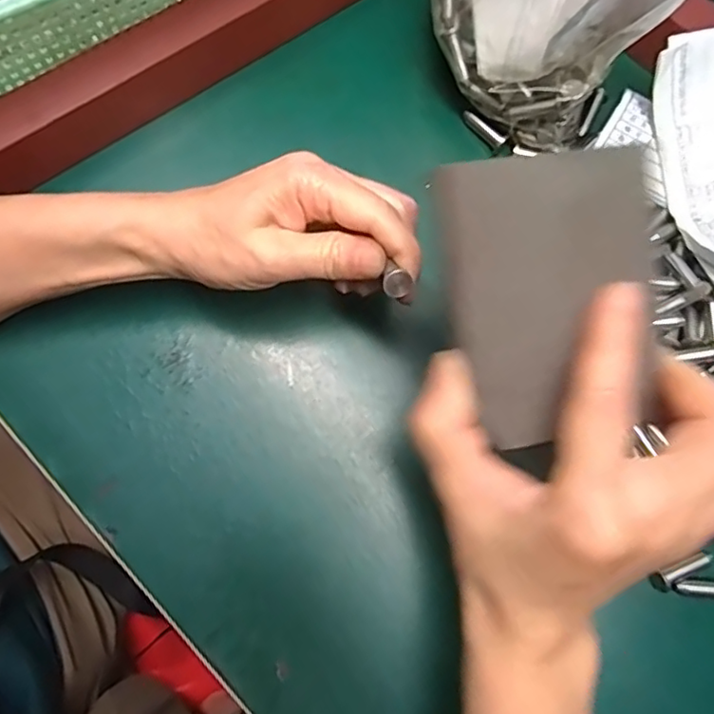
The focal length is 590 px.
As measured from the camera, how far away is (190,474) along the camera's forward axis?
283 mm

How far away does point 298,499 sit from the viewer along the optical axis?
0.930 ft

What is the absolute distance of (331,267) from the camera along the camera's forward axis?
9.37 inches

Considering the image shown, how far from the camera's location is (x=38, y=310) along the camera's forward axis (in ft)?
0.945

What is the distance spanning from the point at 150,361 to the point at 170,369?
11mm

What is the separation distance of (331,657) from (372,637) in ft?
0.064

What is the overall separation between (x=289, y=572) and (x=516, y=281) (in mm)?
169

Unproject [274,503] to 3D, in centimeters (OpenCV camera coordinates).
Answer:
(-3.8, 6.6, 28.2)

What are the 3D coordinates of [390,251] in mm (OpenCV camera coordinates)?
(14, -43, 230)

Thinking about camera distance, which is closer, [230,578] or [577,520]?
[577,520]

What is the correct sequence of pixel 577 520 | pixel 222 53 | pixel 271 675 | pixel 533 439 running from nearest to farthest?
pixel 577 520
pixel 533 439
pixel 271 675
pixel 222 53

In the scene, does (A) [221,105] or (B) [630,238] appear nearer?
(B) [630,238]

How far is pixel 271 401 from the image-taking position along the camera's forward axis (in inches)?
11.49

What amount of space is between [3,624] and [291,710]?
194mm

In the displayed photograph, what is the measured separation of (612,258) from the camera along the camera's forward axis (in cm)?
18.9

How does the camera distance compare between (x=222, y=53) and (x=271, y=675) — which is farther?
(x=222, y=53)

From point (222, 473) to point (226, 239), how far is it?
11.3 cm

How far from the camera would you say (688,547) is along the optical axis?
196mm

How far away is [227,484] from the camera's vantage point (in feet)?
0.930

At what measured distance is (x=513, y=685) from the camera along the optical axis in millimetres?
218

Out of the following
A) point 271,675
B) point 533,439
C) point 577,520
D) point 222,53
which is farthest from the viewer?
point 222,53

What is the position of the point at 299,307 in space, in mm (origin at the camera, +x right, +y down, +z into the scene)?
(-29, -27, 299)

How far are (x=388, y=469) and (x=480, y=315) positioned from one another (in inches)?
4.50
